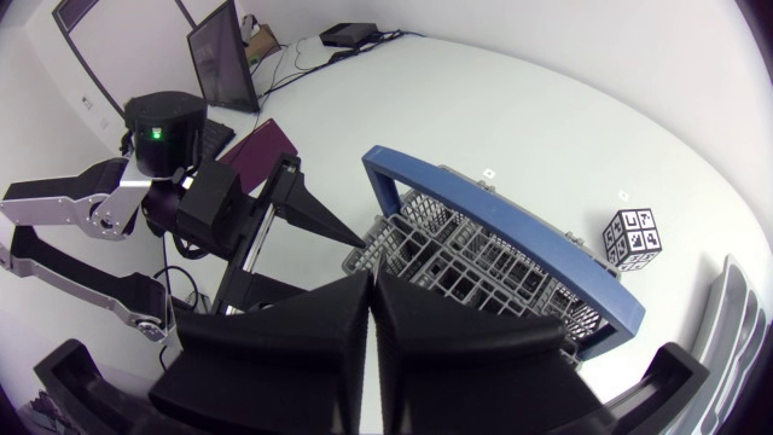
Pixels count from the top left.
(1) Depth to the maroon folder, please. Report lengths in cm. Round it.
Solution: 63 cm
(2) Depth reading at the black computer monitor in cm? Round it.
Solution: 74 cm
